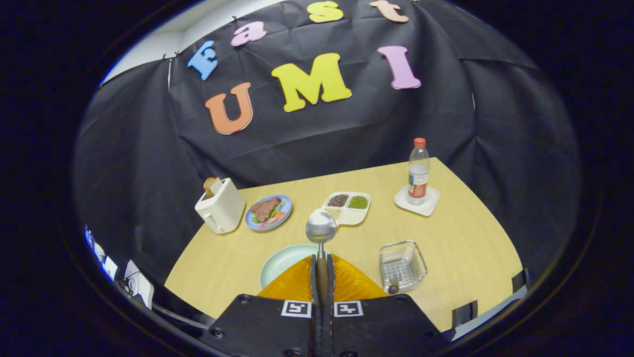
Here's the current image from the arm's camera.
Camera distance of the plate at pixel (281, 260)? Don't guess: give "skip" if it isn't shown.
That's 39.9 cm.
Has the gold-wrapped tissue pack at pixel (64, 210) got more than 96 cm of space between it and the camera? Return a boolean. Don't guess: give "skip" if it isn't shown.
skip
